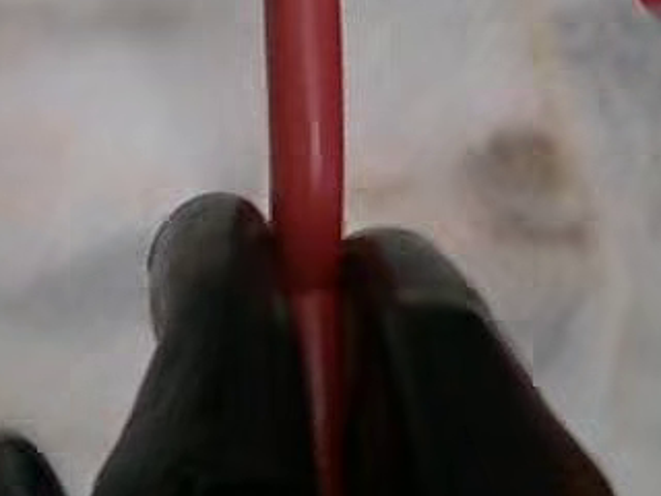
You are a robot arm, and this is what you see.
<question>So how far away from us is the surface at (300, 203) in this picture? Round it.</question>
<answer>4 in</answer>
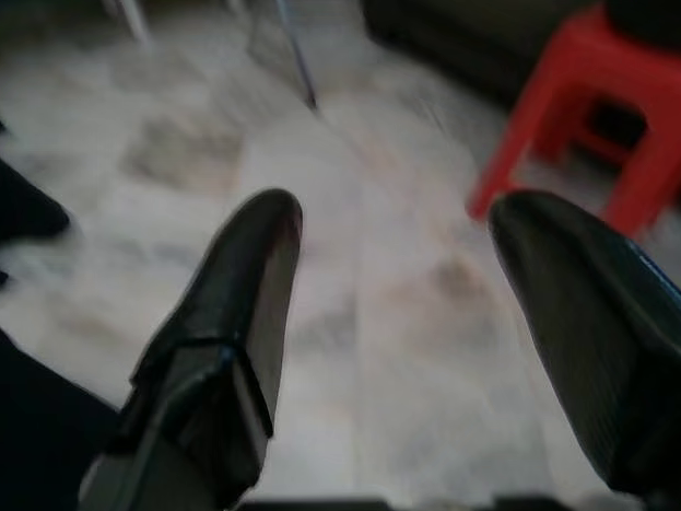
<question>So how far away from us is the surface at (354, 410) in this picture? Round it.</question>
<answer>30 in</answer>
